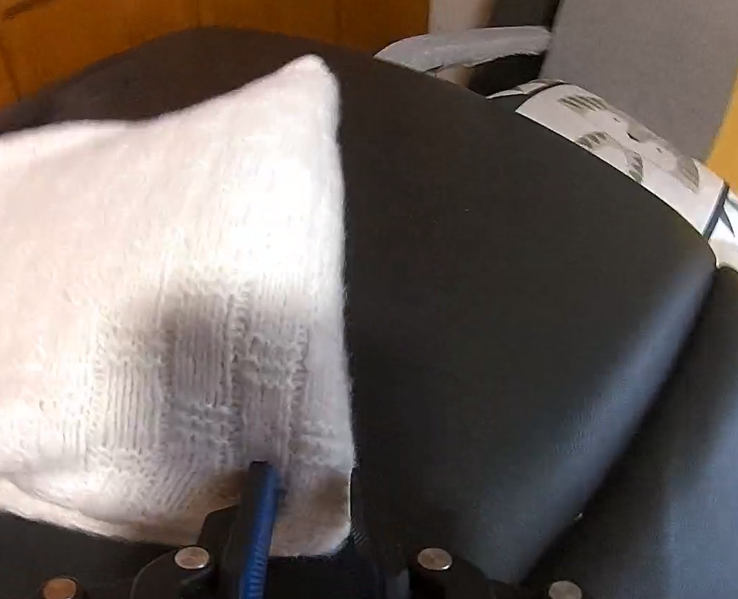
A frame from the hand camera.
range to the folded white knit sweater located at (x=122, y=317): 12.5 cm
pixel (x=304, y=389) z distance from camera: 12.4 cm
